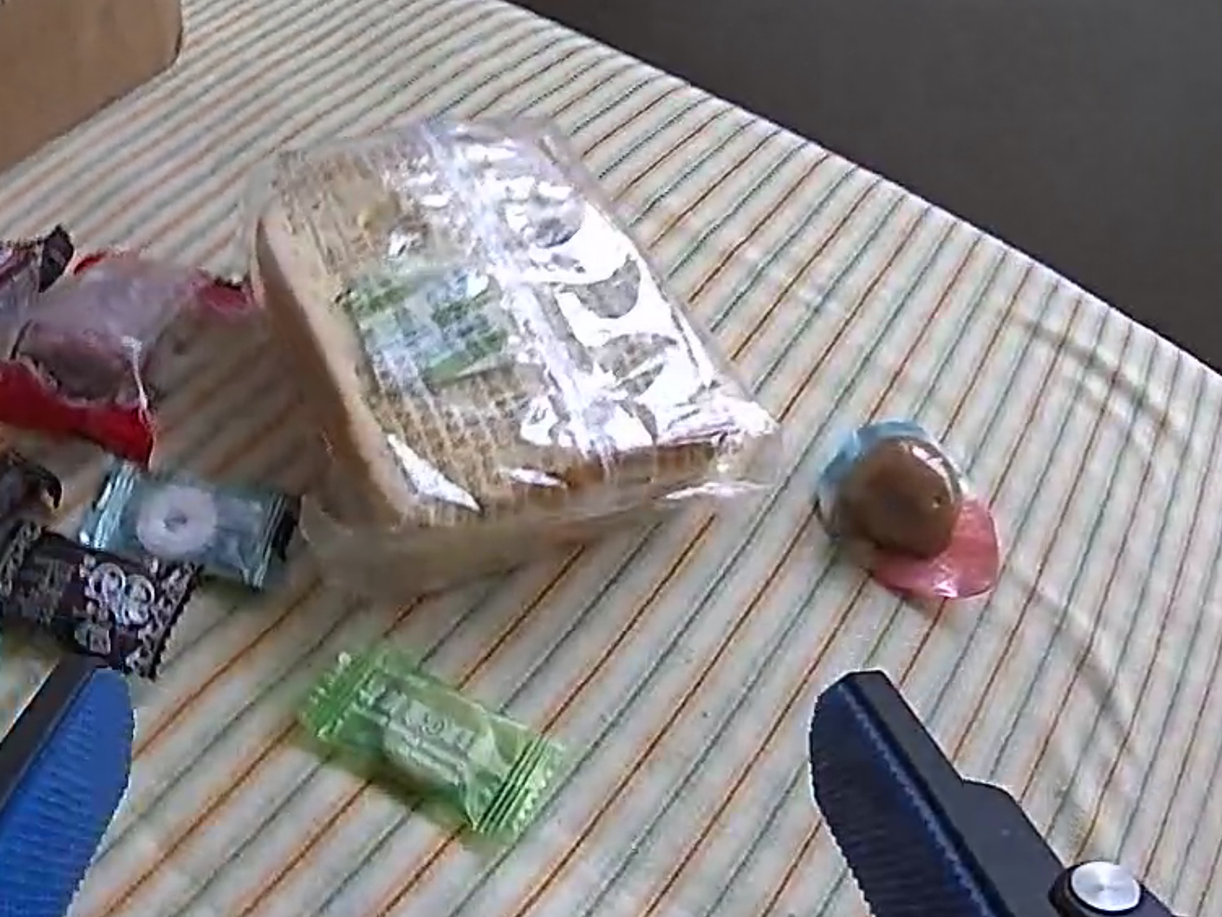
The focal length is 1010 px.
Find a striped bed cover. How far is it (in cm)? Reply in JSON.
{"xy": [1109, 685], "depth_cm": 18.9}
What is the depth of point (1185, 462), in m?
0.227
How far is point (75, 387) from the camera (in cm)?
19.9
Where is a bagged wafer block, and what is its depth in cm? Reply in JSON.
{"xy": [506, 343], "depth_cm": 20.4}
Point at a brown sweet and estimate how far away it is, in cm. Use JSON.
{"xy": [912, 486], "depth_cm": 20.7}
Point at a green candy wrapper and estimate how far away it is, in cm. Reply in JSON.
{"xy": [431, 750], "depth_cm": 18.2}
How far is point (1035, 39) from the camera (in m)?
0.538
